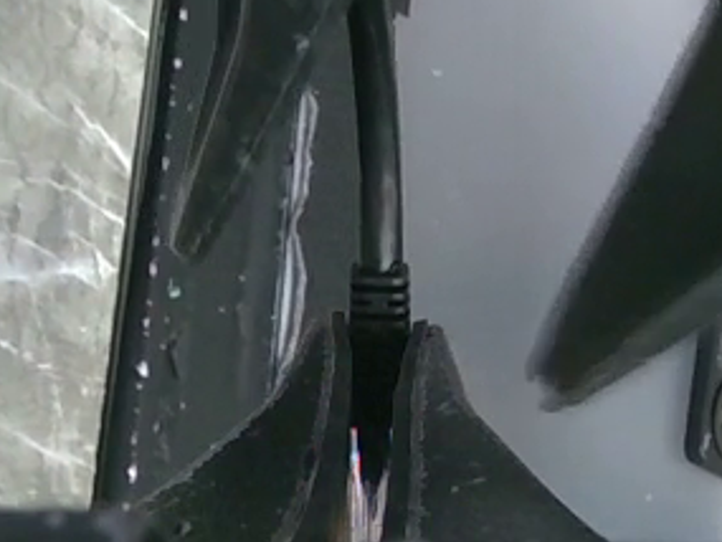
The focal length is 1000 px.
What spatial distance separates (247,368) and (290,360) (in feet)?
0.067

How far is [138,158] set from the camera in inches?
15.30

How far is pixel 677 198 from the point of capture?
0.478 feet

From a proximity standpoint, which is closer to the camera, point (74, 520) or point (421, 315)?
point (74, 520)

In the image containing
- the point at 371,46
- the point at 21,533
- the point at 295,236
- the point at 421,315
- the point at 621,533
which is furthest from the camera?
the point at 621,533

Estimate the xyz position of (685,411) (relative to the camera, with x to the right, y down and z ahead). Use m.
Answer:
(0.214, 0.092, 0.643)

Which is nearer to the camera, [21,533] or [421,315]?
[21,533]

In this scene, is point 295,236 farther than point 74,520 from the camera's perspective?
Yes

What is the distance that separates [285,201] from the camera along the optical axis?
431 mm

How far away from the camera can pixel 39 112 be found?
363 mm

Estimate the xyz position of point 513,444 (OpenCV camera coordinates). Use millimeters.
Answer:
(81, 92, 526)

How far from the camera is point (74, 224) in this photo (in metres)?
0.370

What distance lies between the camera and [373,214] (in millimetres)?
138

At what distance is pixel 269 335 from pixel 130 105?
0.110m

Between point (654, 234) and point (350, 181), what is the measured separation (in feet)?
1.024

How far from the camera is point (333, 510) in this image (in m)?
0.083

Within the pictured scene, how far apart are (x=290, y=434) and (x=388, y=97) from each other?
0.055 m

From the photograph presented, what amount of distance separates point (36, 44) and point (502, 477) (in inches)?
12.60

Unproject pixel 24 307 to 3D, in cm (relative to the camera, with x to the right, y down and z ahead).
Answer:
(-11.8, 1.3, 35.7)

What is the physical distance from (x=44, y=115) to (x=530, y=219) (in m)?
0.278

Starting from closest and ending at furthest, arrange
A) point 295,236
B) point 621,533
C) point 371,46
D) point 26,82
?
point 371,46
point 26,82
point 295,236
point 621,533

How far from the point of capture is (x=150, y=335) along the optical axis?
15.26 inches

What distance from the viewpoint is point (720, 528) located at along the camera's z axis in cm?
67.0
